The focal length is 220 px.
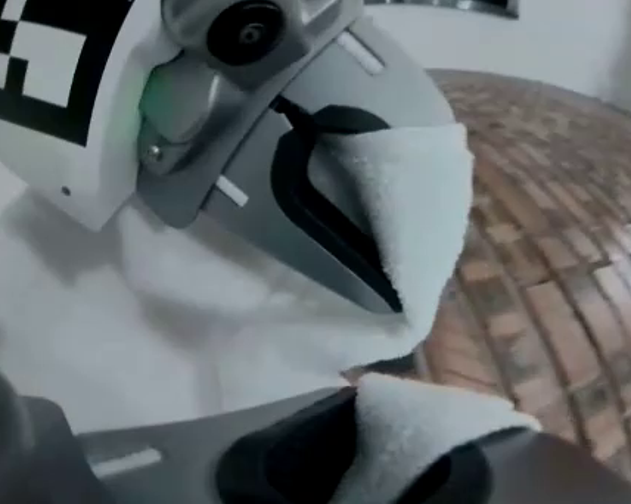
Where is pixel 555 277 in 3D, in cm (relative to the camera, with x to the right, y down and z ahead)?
(28.1, 2.3, 17.0)

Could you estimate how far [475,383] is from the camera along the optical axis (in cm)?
14.0

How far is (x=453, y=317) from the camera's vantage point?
0.19m

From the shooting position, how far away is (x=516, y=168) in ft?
1.08

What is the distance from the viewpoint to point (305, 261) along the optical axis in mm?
116

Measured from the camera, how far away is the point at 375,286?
0.11 metres

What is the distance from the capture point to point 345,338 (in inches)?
4.88

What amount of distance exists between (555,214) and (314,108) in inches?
15.83

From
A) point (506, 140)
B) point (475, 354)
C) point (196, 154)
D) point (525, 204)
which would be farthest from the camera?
point (506, 140)

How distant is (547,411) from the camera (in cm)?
9.5

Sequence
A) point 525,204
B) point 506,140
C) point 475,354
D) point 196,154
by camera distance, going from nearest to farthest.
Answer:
point 196,154 < point 475,354 < point 525,204 < point 506,140

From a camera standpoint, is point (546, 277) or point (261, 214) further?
point (546, 277)

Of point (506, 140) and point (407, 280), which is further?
point (506, 140)

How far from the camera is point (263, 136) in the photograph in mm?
91

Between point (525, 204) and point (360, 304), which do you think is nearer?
point (360, 304)

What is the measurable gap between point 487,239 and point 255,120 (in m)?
0.29

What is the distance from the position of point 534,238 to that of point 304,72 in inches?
13.18

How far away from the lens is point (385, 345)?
115mm

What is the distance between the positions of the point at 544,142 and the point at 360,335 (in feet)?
2.44

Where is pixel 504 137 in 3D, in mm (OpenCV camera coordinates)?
(480, -325, 430)

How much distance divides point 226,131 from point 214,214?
4.1 cm

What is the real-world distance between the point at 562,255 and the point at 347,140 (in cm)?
32.3

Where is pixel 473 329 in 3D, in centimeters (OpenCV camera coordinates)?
(15.2, 7.4, 17.3)
